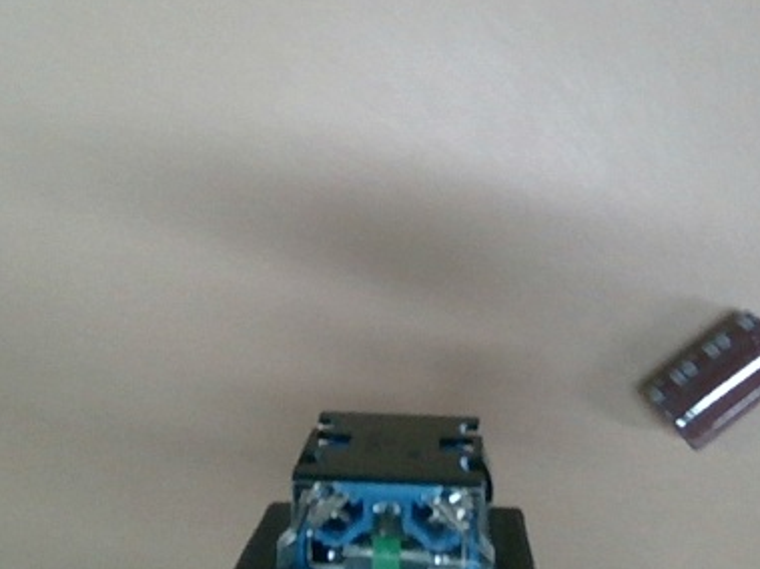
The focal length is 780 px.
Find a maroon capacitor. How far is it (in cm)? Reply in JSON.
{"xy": [736, 363], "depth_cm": 28.7}
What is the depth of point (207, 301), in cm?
30.8
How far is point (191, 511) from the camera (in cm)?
32.1
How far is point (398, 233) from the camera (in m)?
0.303
